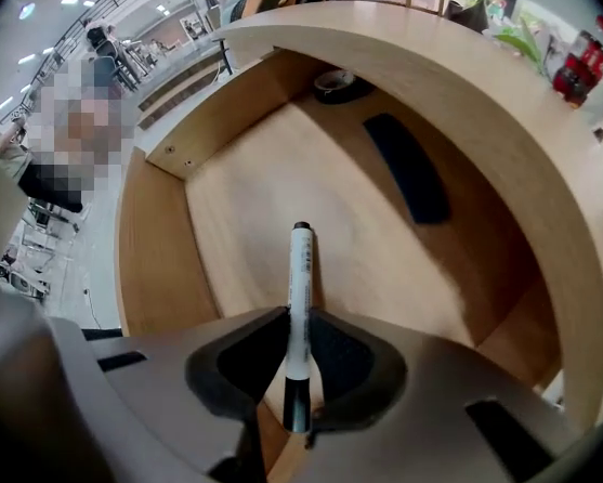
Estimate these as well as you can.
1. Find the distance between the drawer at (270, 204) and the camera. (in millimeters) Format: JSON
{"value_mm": 155}
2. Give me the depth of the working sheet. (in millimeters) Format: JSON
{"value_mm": null}
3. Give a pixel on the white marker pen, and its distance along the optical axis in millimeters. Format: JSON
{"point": [299, 290], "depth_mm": 116}
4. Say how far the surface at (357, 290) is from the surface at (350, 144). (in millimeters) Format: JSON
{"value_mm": 137}
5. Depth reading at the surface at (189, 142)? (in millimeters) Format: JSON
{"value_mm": 159}
